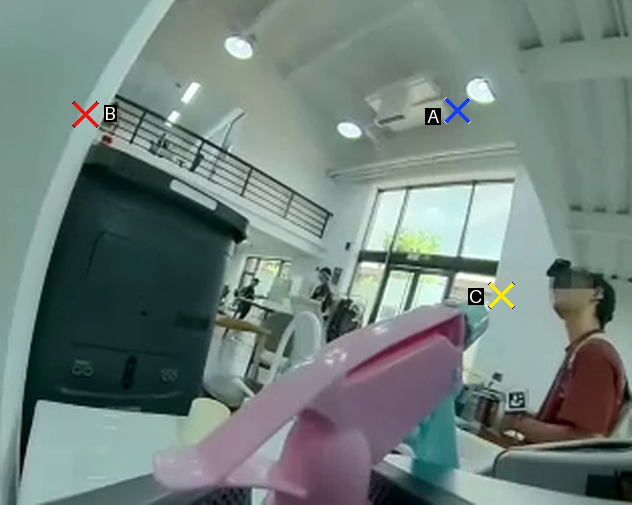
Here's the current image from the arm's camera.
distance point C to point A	361 cm
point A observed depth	561 cm
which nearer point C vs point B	point B
